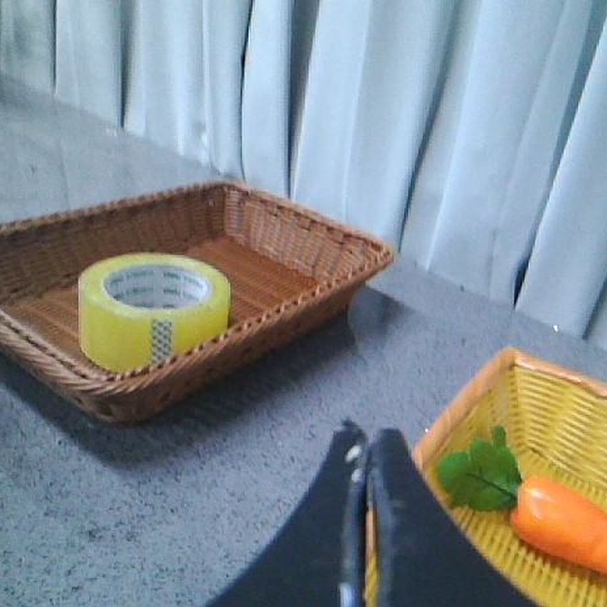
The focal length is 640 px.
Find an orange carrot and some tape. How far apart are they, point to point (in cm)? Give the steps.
Orange carrot: at (555, 520), depth ≈ 38.0 cm
Tape: at (145, 327), depth ≈ 44.5 cm
Offset across the image ≈ 28.6 cm
Depth offset = 44.5 − 38.0 = 6.5 cm
Distance = √(offset across the image² + depth offset²) = √(28.6² + 6.5²) = 29.3 cm
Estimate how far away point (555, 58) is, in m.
0.598
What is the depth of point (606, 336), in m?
0.671
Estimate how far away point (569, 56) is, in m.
0.596
